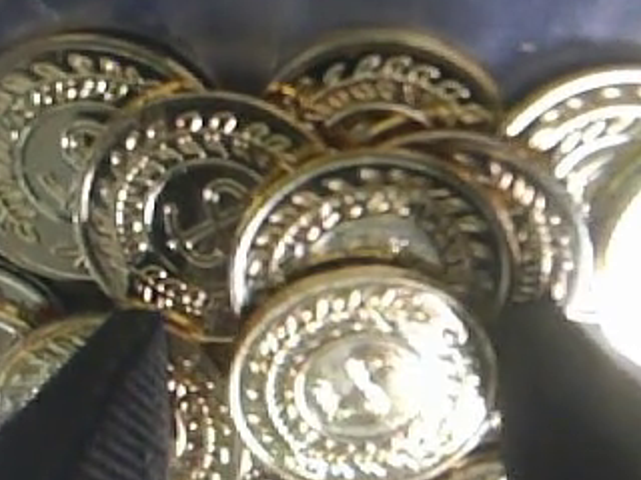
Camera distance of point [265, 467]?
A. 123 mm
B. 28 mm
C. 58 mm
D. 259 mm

A

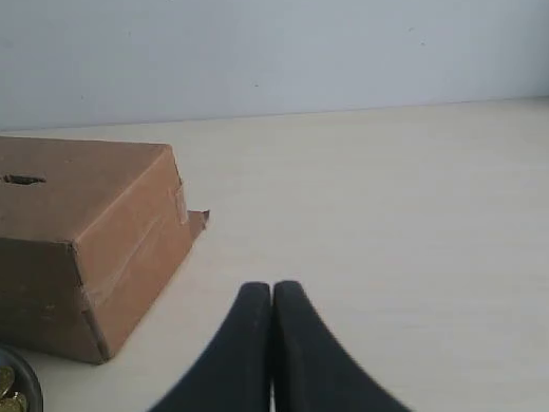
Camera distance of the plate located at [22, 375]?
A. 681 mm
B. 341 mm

B

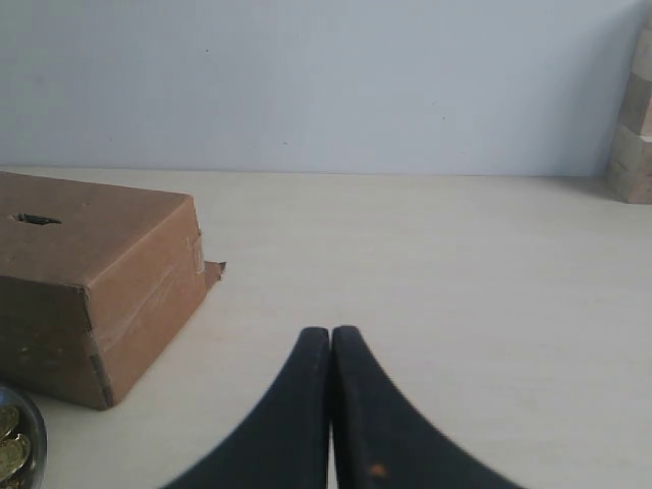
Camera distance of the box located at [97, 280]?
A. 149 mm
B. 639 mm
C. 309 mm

C

